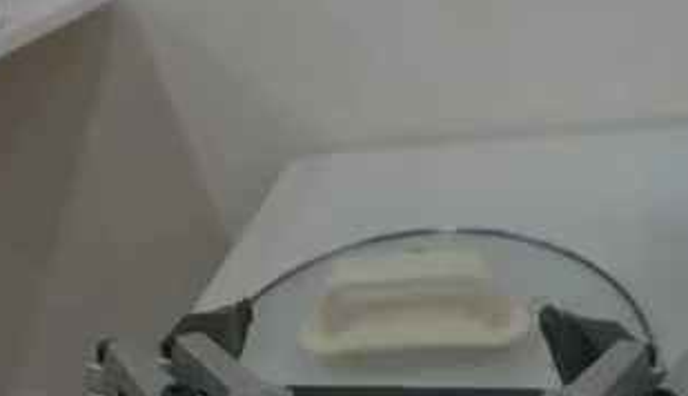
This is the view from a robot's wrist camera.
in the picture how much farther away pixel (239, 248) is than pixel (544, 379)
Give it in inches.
7.8 inches.

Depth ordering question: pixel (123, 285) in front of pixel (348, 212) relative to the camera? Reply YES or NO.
NO.

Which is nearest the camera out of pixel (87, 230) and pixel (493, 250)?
Pixel (493, 250).

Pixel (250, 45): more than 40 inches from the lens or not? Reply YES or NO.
NO.

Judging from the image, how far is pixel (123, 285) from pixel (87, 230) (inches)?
3.2 inches.

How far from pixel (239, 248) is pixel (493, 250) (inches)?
8.4 inches.

